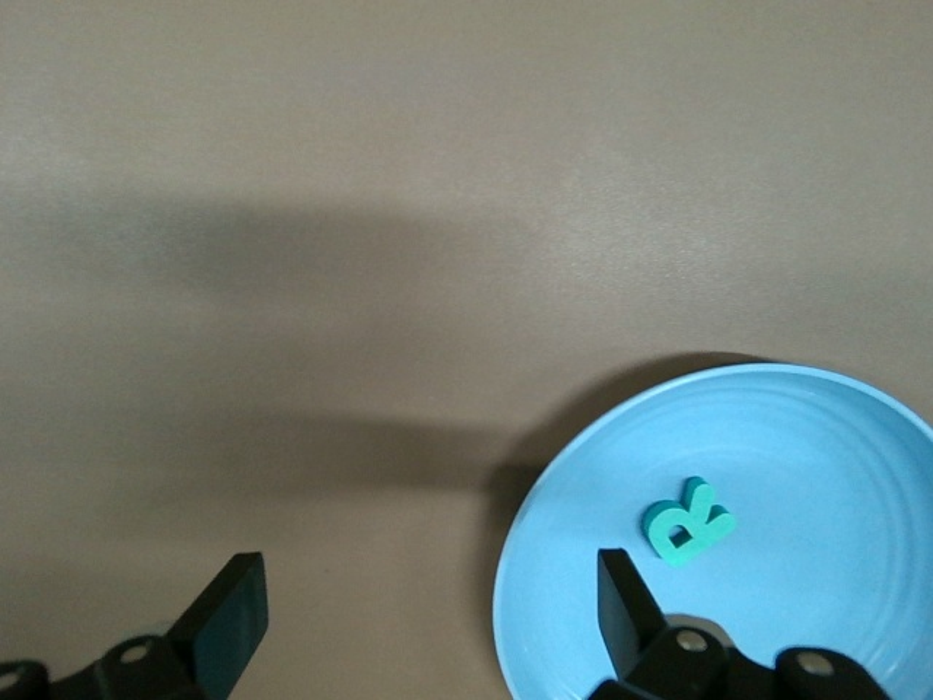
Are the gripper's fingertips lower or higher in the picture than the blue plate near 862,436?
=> Lower.
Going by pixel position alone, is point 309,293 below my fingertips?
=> No.
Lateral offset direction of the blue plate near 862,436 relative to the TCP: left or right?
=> Right.
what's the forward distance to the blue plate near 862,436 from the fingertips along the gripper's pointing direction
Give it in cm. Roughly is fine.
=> 6 centimeters.
